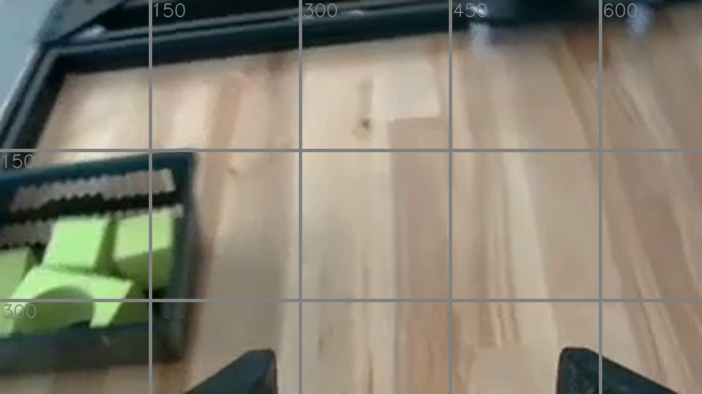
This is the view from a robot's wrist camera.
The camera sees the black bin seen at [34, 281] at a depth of 0.342 m.
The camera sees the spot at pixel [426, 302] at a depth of 0.340 m.
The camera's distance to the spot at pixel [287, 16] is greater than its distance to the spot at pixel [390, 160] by 0.092 m.
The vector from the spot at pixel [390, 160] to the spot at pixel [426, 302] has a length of 0.107 m.
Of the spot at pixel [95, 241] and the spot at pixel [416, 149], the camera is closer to the spot at pixel [95, 241].
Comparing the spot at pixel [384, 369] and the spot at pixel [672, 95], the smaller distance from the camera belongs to the spot at pixel [384, 369].
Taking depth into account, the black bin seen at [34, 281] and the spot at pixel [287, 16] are 0.266 m apart.
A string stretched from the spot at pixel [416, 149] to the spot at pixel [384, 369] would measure 0.151 m.
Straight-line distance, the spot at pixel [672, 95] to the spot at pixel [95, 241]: 0.345 m.
